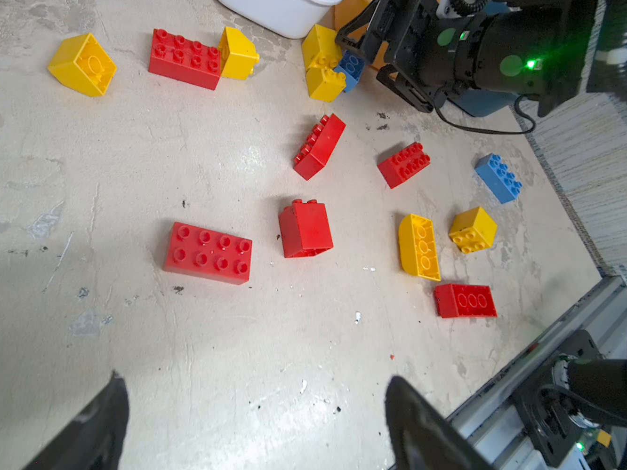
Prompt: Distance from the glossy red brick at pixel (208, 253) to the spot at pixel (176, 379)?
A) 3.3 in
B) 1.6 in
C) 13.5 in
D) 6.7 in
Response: A

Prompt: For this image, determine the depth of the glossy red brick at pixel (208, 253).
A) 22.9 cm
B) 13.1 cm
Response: A

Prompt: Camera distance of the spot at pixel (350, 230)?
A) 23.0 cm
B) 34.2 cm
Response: B

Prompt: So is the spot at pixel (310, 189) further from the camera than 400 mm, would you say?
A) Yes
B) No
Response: B

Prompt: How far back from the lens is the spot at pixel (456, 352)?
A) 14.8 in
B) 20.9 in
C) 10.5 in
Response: A

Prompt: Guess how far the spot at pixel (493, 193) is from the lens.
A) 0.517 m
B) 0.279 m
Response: A

